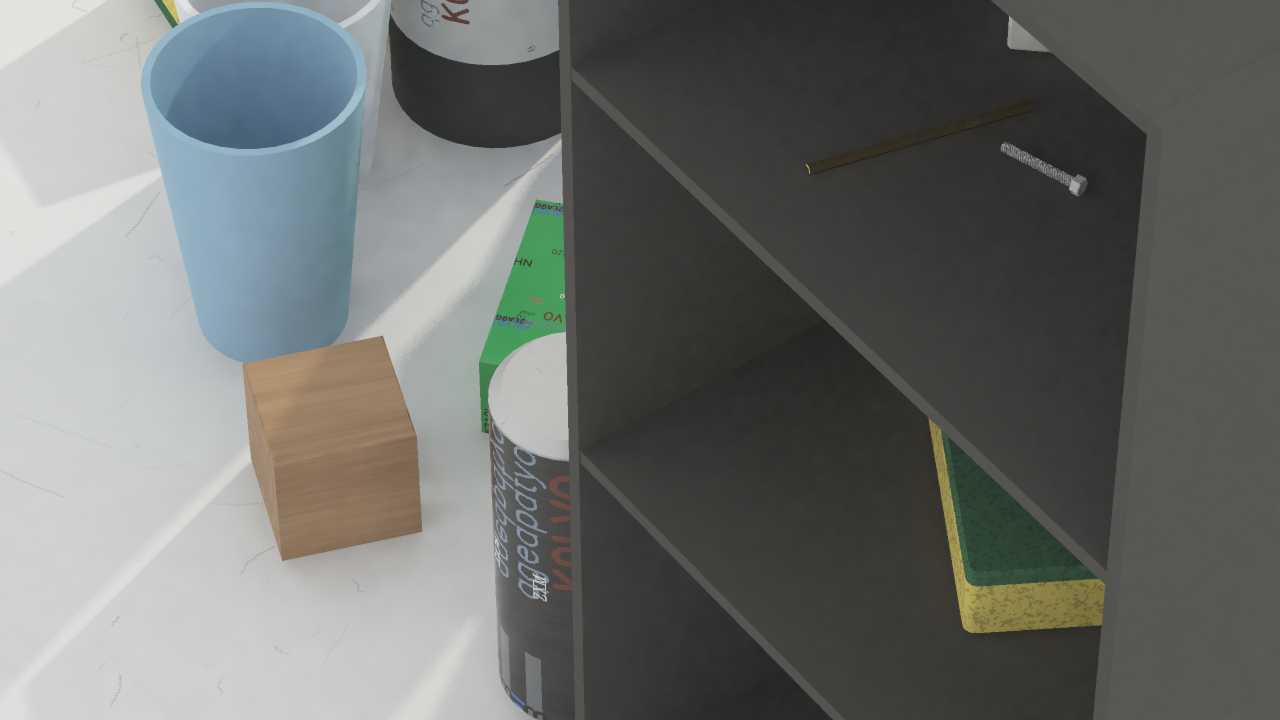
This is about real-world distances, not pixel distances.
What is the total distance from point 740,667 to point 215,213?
231 mm

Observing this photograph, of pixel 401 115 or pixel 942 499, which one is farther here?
pixel 401 115

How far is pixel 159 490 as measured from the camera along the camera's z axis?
5.435 feet

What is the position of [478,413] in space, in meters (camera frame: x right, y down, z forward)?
(-0.054, 0.018, 1.680)

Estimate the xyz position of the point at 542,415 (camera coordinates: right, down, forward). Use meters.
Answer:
(-0.029, 0.017, 1.495)

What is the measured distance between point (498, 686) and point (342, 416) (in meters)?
0.101

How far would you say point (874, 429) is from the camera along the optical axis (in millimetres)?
1460

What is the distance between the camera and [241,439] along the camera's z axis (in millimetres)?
1672

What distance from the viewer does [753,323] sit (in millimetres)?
1469

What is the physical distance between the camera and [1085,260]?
1293mm

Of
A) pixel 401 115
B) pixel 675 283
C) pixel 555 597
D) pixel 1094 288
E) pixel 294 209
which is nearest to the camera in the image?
pixel 1094 288

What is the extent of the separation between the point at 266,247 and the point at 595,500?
0.218 m

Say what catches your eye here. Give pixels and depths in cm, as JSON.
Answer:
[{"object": "block", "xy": [333, 447], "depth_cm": 160.5}, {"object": "cup", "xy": [261, 202], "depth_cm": 162.8}]

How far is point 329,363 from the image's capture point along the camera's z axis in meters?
1.631

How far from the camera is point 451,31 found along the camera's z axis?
1.732m

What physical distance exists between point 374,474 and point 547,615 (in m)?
0.103

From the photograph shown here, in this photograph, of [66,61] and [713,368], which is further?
[66,61]

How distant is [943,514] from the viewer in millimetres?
1436
